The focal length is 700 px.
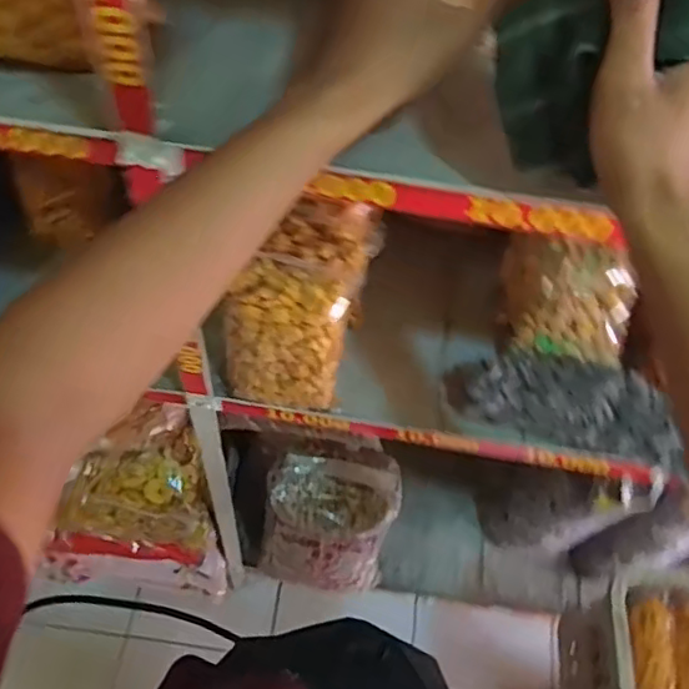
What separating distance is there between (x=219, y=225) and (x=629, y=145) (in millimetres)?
211

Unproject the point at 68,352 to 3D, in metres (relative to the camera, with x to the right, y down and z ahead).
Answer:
(-0.133, 0.004, 0.335)

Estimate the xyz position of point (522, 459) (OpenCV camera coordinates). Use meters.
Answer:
(0.192, 0.124, 0.750)

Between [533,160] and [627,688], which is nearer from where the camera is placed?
[533,160]

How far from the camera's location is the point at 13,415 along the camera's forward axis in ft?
1.066

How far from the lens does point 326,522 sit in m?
1.064

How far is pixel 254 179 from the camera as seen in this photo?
377 millimetres

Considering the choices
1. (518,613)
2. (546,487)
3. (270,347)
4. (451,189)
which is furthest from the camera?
(518,613)

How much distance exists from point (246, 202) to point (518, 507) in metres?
0.958

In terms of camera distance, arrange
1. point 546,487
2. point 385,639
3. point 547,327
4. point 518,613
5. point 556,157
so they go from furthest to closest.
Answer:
point 518,613
point 546,487
point 547,327
point 385,639
point 556,157

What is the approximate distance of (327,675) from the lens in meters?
0.511

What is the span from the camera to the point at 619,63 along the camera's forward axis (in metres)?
0.328

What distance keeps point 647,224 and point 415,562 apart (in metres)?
1.128

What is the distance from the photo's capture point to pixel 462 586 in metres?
1.319

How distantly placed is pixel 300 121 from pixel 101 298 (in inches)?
5.63

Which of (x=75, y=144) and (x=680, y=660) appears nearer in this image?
(x=75, y=144)

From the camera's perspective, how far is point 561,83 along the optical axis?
0.380 metres

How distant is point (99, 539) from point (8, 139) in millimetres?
884

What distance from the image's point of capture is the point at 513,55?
38.2 centimetres

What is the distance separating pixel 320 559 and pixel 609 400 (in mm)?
590

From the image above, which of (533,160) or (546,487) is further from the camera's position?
(546,487)

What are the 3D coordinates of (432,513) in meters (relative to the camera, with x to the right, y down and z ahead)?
(0.177, 0.341, 1.405)

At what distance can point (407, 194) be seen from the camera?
1.474 feet
